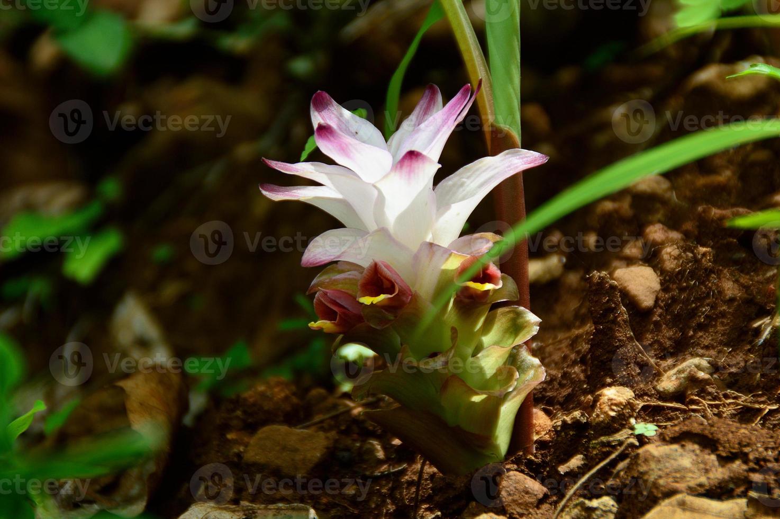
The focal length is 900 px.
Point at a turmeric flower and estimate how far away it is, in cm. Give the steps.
Pixel: (416, 275)
Opposite edges: (326, 95), (479, 466)
Size in pixels = √((479 − 326)² + (466 − 95)²) = 401 px
Actual size ≈ 16.3 cm
Distance = focal length × actual size ÷ size in pixels = 900 × 16.3 ÷ 401 = 36.6 cm
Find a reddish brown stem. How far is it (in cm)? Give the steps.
Pixel: (518, 271)
Opposite edges: (506, 131), (527, 454)
Size in pixels = √((527 − 506)² + (454 − 131)²) = 324 px
Actual size ≈ 13.8 cm
Distance = focal length × actual size ÷ size in pixels = 900 × 13.8 ÷ 324 = 38.3 cm
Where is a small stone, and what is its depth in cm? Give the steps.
Pixel: (670, 472)
Opposite edges: (619, 479), (728, 468)
Size in pixels = √((728 − 619)² + (479 − 468)²) = 110 px
Actual size ≈ 4.1 cm
Distance = focal length × actual size ÷ size in pixels = 900 × 4.1 ÷ 110 = 33.5 cm
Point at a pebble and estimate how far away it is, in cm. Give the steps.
Pixel: (697, 508)
Opposite edges: (644, 516), (746, 507)
Size in pixels = √((746 − 644)² + (516 − 507)²) = 102 px
Actual size ≈ 3.6 cm
Distance = focal length × actual size ÷ size in pixels = 900 × 3.6 ÷ 102 = 31.8 cm
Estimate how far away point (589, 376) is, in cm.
40.5
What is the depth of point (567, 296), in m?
0.478
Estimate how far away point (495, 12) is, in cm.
38.2
